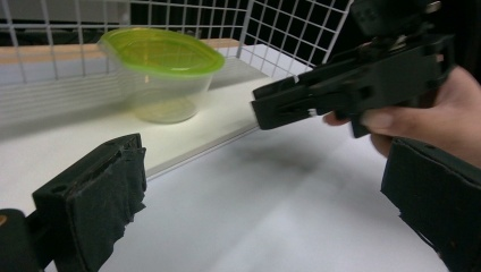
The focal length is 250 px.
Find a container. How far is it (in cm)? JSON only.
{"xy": [152, 86], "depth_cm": 20.5}
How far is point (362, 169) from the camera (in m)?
0.293
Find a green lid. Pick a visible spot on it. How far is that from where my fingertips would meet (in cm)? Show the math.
Where the fingertips would meet: at (261, 152), depth ≈ 11.4 cm
Green lid: at (159, 52), depth ≈ 25.8 cm
Forward = object depth - fingertip depth = 25.8 - 11.4 = 14.4 cm
Right of the fingertips ≈ -9.5 cm
Down from the fingertips ≈ -9.5 cm
Distance = sqrt(forward^2 + right^2 + down^2) = sqrt(14.4^2 + (-9.5)^2 + (-9.5)^2) = 19.7 cm
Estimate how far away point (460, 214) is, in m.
0.065
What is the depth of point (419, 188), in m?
0.076
